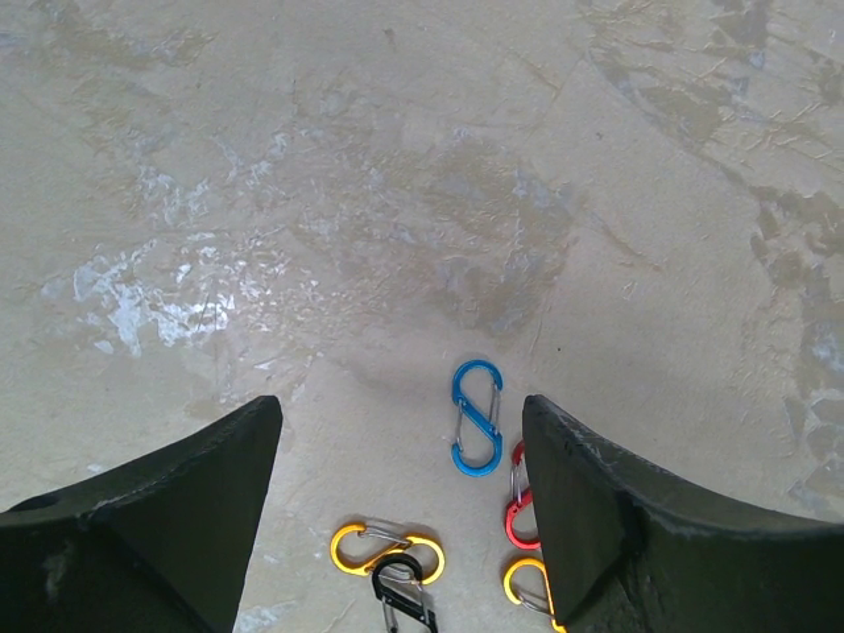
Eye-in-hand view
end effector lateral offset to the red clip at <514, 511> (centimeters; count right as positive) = 4.7
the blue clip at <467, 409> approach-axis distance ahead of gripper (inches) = 1.7
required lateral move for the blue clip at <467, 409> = right
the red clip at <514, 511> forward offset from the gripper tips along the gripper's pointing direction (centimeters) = 1.1
